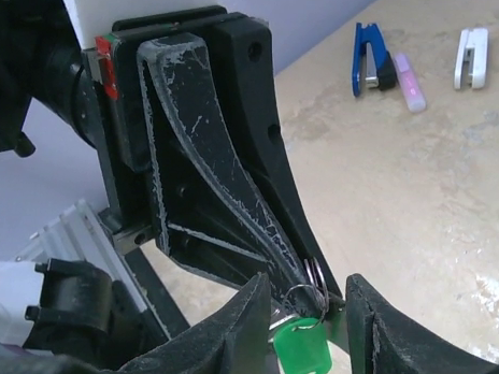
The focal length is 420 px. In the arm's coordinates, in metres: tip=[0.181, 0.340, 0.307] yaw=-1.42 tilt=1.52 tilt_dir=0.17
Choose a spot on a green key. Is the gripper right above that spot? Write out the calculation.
Green key: at (301, 348)
Spot straight below the gripper: (322, 317)
Error right in the image ≈ -0.012 m
Error up in the image ≈ -0.007 m
Image right, in the arm's axes = (cos(yaw), sin(yaw)) = (cos(-1.42), sin(-1.42)) = (0.150, -0.989)
Image up, in the arm's axes = (-sin(yaw), cos(yaw)) = (0.989, 0.150)
Move = error right · image right + error up · image up = -0.012 · (0.150, -0.989) + (-0.007) · (0.989, 0.150) = (-0.009, 0.011) m
New position = tip + move = (0.181, 0.340) + (-0.009, 0.011) = (0.172, 0.351) m
Distance to move = √((-0.009)² + 0.011²) = 0.014 m
Lined up (within 0.02 m)? 0.014 < 0.02, so yes
